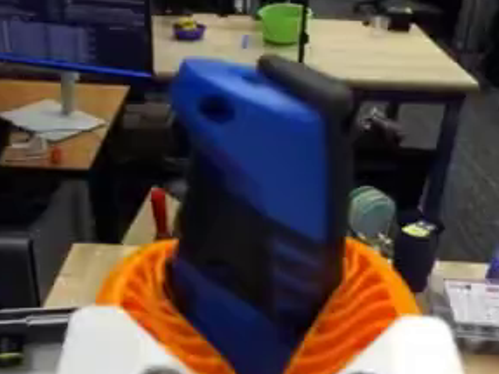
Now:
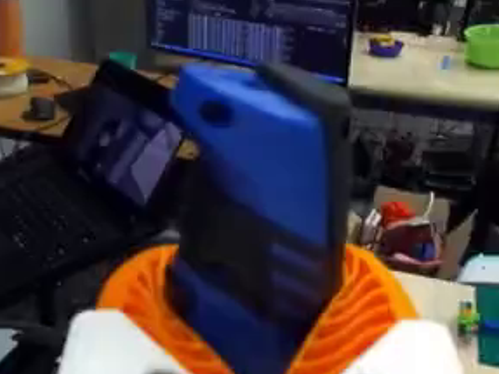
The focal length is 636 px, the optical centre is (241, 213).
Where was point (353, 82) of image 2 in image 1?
[159, 69]
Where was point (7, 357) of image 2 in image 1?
out of view
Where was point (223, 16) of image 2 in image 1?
[22, 19]
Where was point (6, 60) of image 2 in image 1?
out of view
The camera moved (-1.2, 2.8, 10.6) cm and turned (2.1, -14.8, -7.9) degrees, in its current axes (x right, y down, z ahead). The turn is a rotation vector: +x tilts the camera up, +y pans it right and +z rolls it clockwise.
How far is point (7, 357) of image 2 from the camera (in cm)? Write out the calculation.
Match in image 1: out of view, so can't triangulate
Estimated depth ~ 42.6 cm
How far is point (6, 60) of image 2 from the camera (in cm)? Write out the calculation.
Match in image 1: out of view, so can't triangulate
Estimated depth ~ 204.3 cm
